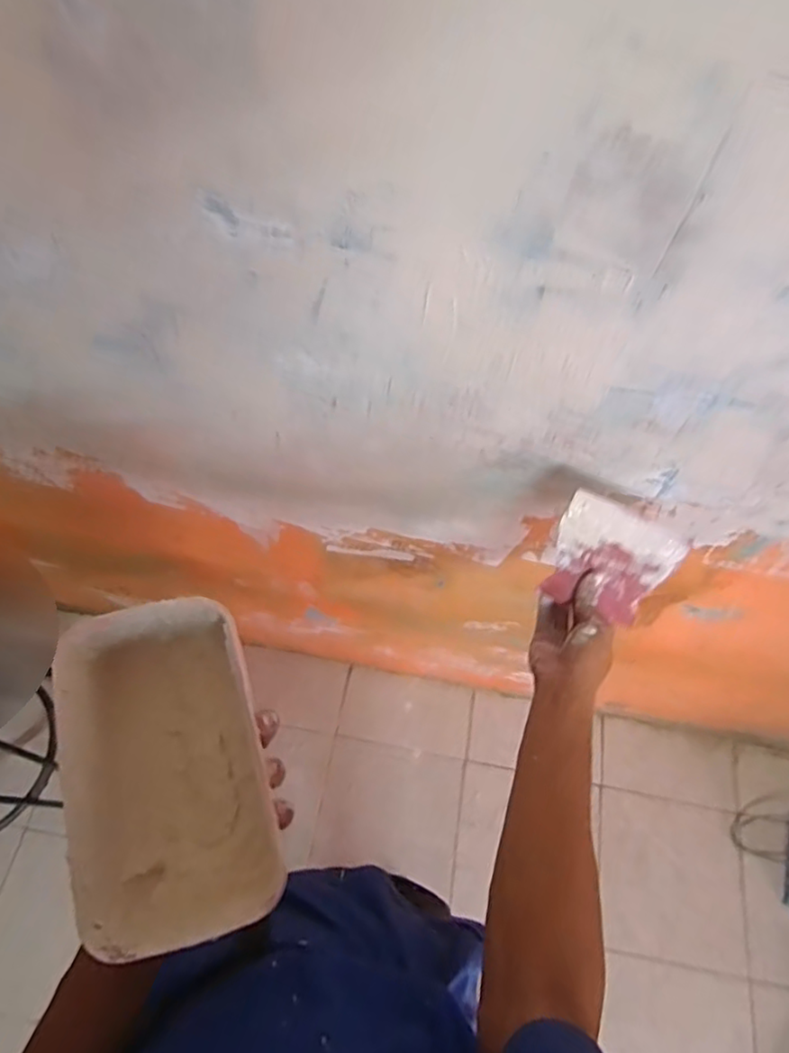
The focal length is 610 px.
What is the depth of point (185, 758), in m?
0.342
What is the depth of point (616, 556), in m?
0.568
